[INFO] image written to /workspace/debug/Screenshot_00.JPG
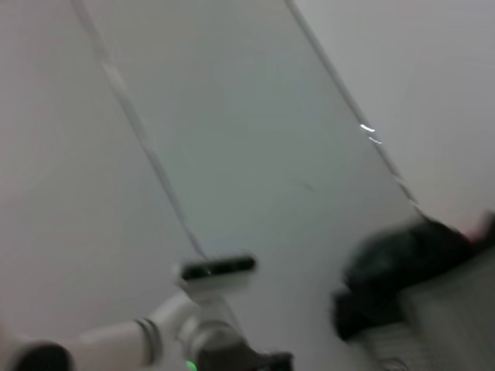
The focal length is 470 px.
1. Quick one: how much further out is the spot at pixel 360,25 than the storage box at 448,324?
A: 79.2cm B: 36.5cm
B
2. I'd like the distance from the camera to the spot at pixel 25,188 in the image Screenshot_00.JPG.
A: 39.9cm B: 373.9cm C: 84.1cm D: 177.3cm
C
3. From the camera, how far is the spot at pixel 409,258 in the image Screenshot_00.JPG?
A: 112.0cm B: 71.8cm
B
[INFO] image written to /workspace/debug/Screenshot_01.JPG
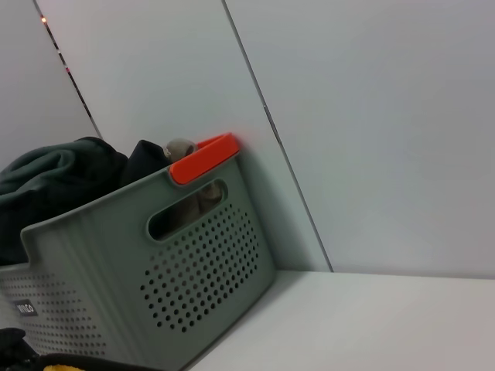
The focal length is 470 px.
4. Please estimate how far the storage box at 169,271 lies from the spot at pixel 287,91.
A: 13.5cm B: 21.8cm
B
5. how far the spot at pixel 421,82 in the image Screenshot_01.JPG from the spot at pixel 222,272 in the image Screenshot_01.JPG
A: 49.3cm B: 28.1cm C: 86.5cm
B
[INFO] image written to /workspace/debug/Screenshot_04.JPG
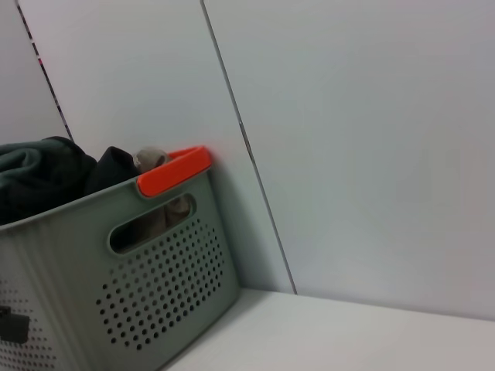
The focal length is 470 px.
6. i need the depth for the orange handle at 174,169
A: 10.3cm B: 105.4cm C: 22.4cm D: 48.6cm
D
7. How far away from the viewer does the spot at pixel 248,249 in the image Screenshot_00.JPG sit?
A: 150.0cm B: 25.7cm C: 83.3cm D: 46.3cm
C
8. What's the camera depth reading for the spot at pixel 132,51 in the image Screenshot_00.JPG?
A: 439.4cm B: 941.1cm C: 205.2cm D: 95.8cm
D
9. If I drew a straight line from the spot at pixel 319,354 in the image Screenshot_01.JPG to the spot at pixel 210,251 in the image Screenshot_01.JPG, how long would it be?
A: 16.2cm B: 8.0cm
A
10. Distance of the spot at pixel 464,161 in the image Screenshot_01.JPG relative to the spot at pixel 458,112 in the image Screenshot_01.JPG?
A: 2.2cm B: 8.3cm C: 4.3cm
C
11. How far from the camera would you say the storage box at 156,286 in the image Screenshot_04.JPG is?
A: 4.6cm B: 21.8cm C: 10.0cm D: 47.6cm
D
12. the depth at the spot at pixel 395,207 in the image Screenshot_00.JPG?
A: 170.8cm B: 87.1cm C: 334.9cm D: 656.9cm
B
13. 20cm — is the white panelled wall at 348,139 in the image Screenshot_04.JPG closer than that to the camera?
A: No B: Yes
A
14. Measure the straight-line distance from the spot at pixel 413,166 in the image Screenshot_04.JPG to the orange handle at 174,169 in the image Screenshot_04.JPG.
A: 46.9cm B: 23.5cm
B
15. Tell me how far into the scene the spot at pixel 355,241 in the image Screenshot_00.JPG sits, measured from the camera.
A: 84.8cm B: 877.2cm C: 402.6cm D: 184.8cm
A
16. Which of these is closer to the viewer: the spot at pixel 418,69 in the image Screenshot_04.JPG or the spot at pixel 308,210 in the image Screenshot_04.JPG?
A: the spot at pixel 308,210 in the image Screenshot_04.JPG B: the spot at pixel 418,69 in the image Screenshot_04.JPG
B
